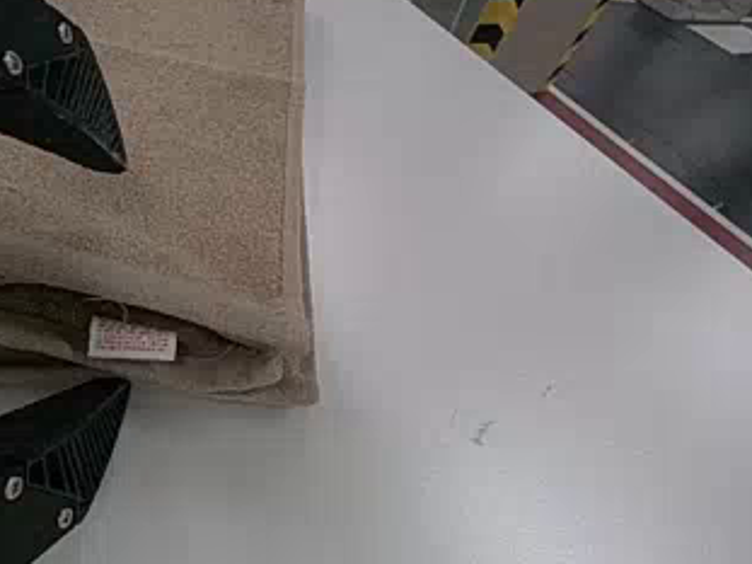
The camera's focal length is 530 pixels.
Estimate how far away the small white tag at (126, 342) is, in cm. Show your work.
True size ≈ 2.9 cm
Opposite edges: (90, 336), (174, 350)
Apparent size = √((174 − 90)² + (350 − 336)²) = 85 px
Distance from the camera = focal length × true size ÷ apparent size = 530 × 2.9 ÷ 85 = 18.1 cm
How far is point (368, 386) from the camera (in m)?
0.225
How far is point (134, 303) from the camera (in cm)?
17.9
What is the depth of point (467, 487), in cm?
20.8
